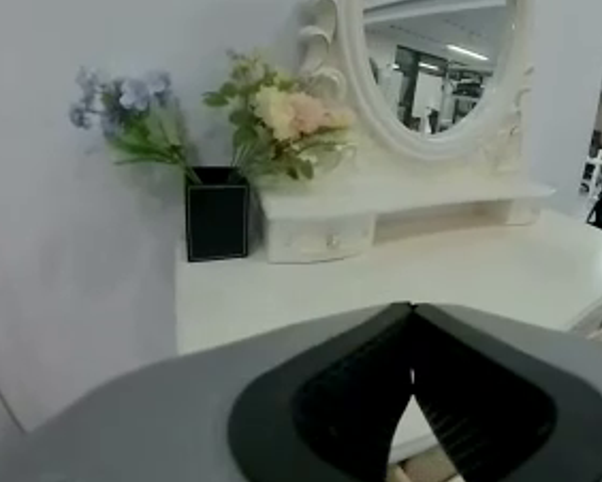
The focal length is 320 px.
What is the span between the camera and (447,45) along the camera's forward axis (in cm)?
57.6

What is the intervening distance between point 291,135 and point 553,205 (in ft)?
3.412

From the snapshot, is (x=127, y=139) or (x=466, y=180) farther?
(x=466, y=180)

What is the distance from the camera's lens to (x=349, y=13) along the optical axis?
1.495 ft

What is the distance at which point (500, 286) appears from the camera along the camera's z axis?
1.533 ft

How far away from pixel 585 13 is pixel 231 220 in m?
1.257

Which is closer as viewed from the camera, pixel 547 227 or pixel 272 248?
pixel 272 248

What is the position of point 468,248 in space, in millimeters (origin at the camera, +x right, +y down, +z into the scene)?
(323, 28, 585)

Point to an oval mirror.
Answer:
(432, 1)

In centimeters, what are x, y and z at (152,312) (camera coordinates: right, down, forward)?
(-29.6, 14.8, 68.1)

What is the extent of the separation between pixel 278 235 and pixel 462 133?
500 millimetres

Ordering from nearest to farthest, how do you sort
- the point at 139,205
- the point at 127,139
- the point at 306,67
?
1. the point at 127,139
2. the point at 306,67
3. the point at 139,205

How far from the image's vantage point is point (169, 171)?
1.877 ft

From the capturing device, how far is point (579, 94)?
2.464 ft

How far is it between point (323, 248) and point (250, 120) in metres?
0.221

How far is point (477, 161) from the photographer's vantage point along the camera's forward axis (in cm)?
70.4

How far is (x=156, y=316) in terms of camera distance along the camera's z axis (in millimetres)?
687

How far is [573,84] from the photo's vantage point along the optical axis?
2.355ft
